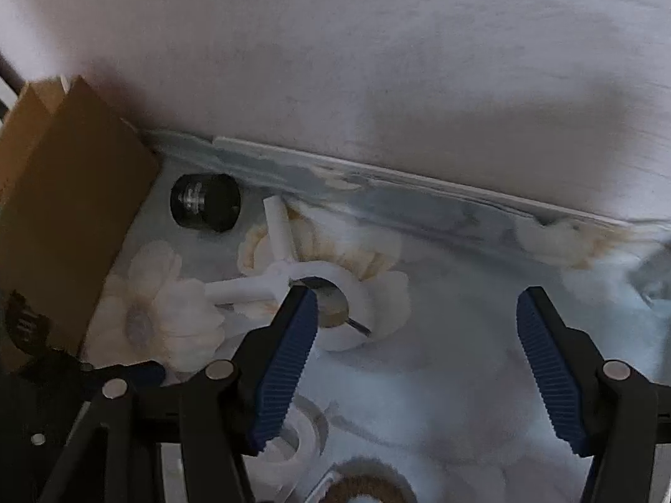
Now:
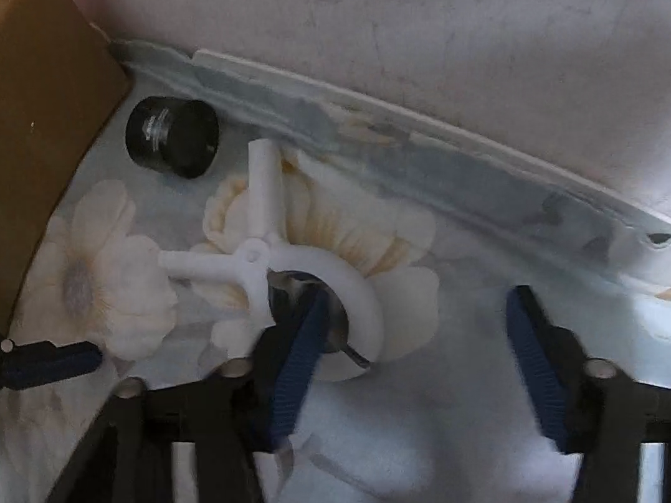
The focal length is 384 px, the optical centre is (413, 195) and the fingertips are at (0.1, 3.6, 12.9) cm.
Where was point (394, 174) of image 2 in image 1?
[366, 209]
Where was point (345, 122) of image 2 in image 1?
[327, 178]
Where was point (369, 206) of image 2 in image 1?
[354, 234]
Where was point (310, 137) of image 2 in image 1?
[306, 191]
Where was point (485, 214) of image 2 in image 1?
[430, 227]
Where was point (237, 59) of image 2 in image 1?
[247, 142]
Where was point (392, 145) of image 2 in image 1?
[360, 190]
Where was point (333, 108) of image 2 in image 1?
[318, 169]
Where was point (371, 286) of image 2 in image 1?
[364, 286]
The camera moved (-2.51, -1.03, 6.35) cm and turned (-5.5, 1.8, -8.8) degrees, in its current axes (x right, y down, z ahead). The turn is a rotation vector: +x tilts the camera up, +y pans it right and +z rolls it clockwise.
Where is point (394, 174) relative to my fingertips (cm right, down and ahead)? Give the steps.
Same point in image 1: (366, 209)
Lens distortion: small
Corrected for the turn = (366, 209) rotated by (5.5, -1.8, 8.8) degrees = (355, 164)
Disparity in x = 355 - 394 = -39 px
Pixels from centre = 355 - 413 = -58 px
Depth = (focal length * move right - pixels from centre * move ahead) / disparity = (384 * (-2.51) - (-58) * 6.35) / (-39) = (-963.84 - (-368.3)) / (-39) = -595.54 / (-39) = 15.3 cm
Right of the camera = (x - centre x) * depth / focal length = (394 - 413) * 15.3 / 384 = -0.8 cm
Down from the camera = (y - centre y) * depth / focal length = (174 - 195) * 15.3 / 384 = -0.8 cm
From the fingertips = (right, down, depth) - fingertips = (-0.8, -0.8, 15.3) - (0.1, 3.6, 12.9) = (-0.9, -4.4, 2.4) cm
Between the fingers? no
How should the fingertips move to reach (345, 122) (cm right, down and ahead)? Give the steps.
Same point in image 1: (327, 178)
Lens distortion: small
Corrected for the turn = (327, 178) rotated by (5.5, -1.8, 8.8) degrees = (320, 126)
Disparity in x = 320 - 345 = -25 px
Pixels from centre = 320 - 413 = -93 px
Depth = (focal length * move right - pixels from centre * move ahead) / disparity = (384 * (-2.51) - (-93) * 6.35) / (-25) = (-963.84 - (-590.55)) / (-25) = -373.29 / (-25) = 14.9 cm
Right of the camera = (x - centre x) * depth / focal length = (345 - 413) * 14.9 / 384 = -2.6 cm
Down from the camera = (y - centre y) * depth / focal length = (122 - 195) * 14.9 / 384 = -2.8 cm
From the fingertips = (right, down, depth) - fingertips = (-2.6, -2.8, 14.9) - (0.1, 3.6, 12.9) = (-2.7, -6.4, 2.0) cm
Between the fingers? no
